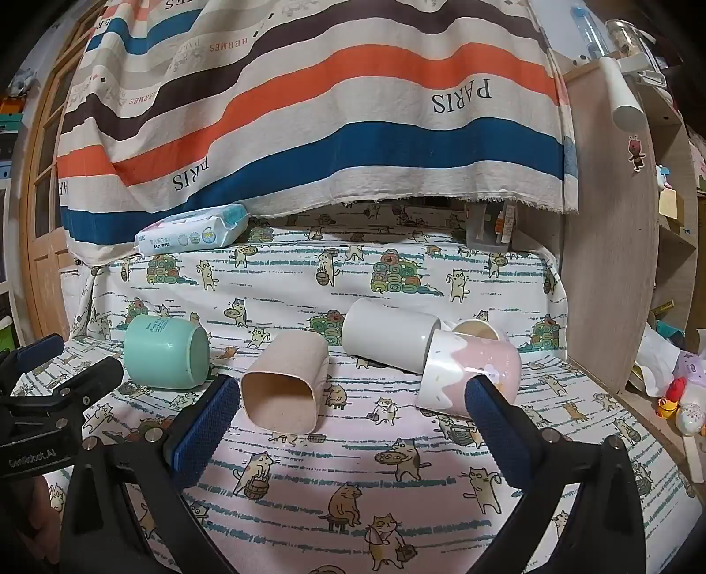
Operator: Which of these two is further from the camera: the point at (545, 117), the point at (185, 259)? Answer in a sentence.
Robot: Ranking the point at (545, 117) and the point at (185, 259) by depth, the farther comes out as the point at (185, 259).
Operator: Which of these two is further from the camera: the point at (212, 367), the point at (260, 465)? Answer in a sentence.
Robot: Ranking the point at (212, 367) and the point at (260, 465) by depth, the farther comes out as the point at (212, 367).
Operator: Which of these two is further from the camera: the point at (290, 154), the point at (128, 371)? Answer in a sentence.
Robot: Ranking the point at (290, 154) and the point at (128, 371) by depth, the farther comes out as the point at (290, 154).
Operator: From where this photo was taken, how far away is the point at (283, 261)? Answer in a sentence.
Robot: In this image, the depth of the point at (283, 261) is roughly 0.383 m.
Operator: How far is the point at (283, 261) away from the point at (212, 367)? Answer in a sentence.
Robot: Taking depth into account, the point at (283, 261) and the point at (212, 367) are 0.181 m apart.
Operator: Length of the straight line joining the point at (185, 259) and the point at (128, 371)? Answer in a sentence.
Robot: As the crow flies, the point at (185, 259) to the point at (128, 371) is 0.218 m.
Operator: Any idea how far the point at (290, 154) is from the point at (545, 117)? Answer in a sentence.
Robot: Going straight from the point at (290, 154) to the point at (545, 117) covers 0.406 m.
